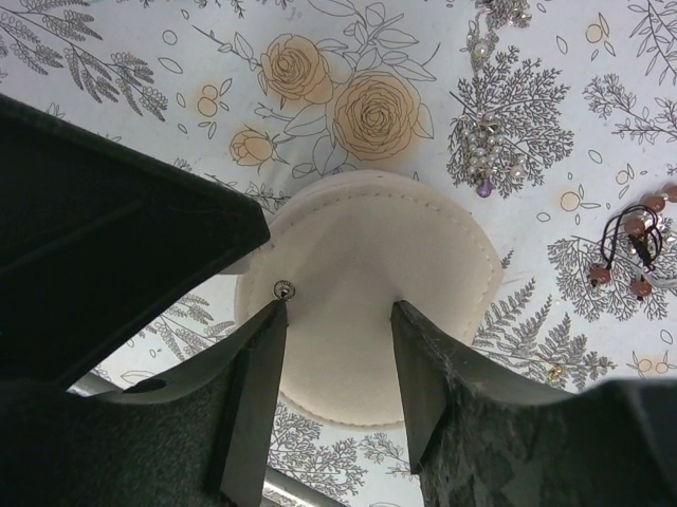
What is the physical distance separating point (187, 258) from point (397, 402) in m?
0.10

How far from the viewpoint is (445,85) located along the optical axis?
0.596 ft

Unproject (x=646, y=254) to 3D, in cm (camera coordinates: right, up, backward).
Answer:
(13.6, 0.2, -18.3)

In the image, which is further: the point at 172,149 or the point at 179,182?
the point at 172,149

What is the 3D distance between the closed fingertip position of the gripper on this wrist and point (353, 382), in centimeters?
3.0

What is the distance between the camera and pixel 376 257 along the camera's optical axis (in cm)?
14.4

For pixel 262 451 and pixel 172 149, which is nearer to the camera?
pixel 262 451

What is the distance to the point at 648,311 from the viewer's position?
0.20m

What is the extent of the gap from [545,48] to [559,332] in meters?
0.13

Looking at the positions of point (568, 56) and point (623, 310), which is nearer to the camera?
point (568, 56)

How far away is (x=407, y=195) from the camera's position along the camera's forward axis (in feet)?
0.46

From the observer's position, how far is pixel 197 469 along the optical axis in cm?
6.3

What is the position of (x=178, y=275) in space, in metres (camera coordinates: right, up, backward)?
(-0.040, -0.004, -0.100)

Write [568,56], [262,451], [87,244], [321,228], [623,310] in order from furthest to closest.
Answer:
1. [623,310]
2. [568,56]
3. [321,228]
4. [262,451]
5. [87,244]

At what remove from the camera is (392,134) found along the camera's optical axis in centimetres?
18.6

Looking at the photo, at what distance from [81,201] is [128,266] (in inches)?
0.66

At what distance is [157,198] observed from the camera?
93 millimetres

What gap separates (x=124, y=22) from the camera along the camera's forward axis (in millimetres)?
177

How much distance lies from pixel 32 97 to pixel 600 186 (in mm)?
262

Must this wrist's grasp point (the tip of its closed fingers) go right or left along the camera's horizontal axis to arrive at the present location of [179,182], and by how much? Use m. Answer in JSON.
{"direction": "left", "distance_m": 0.037}

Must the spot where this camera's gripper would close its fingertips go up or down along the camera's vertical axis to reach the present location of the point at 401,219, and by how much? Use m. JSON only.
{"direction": "up", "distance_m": 0.032}

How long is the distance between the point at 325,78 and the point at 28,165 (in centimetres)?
13.3

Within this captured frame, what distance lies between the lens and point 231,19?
0.579ft

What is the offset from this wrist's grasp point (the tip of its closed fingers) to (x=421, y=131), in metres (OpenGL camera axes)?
(0.036, 0.076, -0.036)

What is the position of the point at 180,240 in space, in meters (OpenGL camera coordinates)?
(-0.039, 0.004, -0.099)

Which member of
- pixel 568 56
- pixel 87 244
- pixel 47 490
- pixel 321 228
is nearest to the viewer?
pixel 47 490

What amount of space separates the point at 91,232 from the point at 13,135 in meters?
0.02
